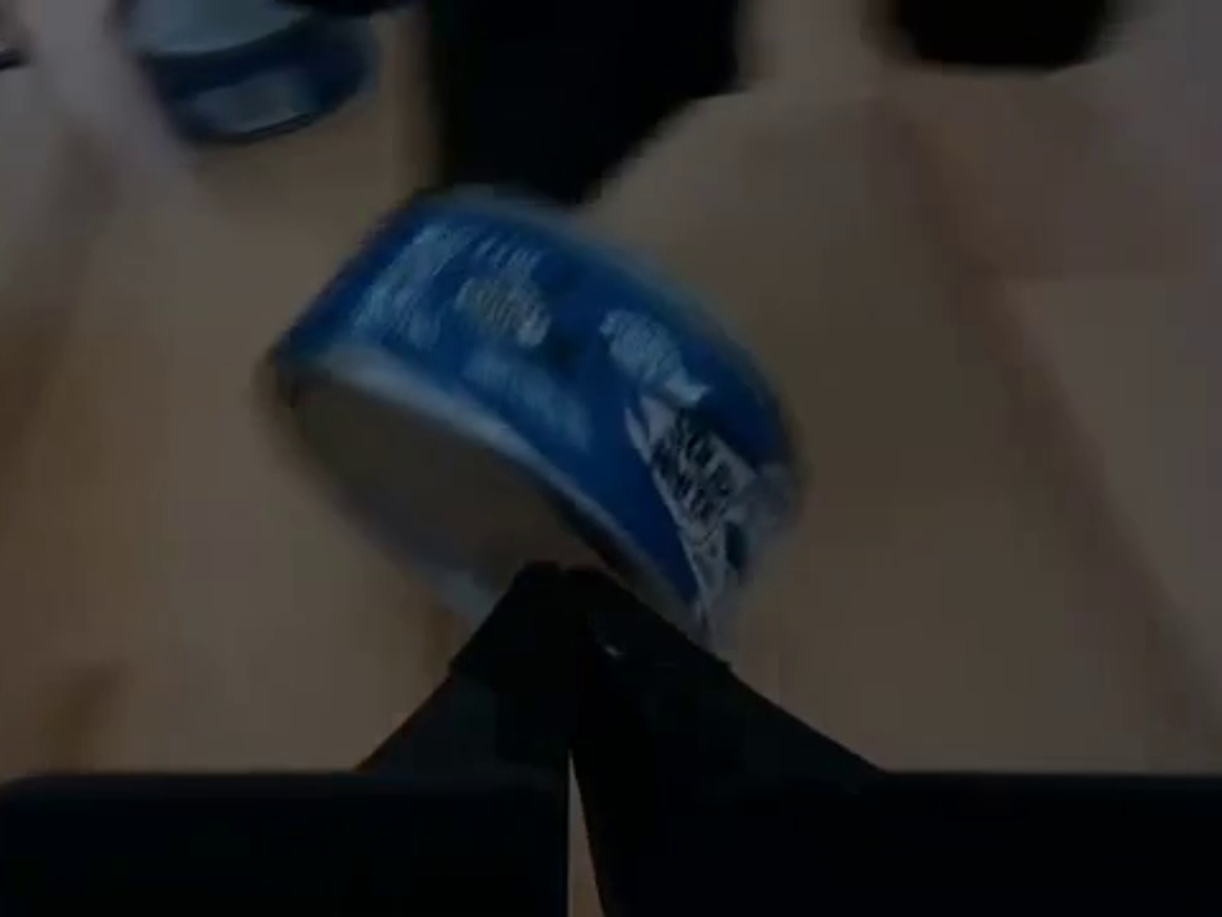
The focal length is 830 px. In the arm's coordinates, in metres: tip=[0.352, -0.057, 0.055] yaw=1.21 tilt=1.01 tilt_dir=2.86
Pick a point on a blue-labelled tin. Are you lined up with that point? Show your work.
Blue-labelled tin: pixel (535, 416)
Going straight down, the gripper lands at: (575, 609)
Offset right in the picture ≈ -0.002 m
Offset up in the picture ≈ 0.015 m
Picture right, in the arm's axes = (cos(yaw), sin(yaw)) = (cos(1.21), sin(1.21)) = (0.353, 0.936)
Picture up, in the arm's axes = (-sin(yaw), cos(yaw)) = (-0.936, 0.353)
Move = offset right * picture right + offset up * picture up = -0.002 * (0.353, 0.936) + 0.015 * (-0.936, 0.353) = (-0.015, 0.003) m
Target = tip + move = (0.352, -0.057) + (-0.015, 0.003) = (0.337, -0.054) m
Distance to move = sqrt((-0.015)^2 + 0.003^2) = 0.015 m
Lined up (within 0.02 m)? 0.015 < 0.02, so yes
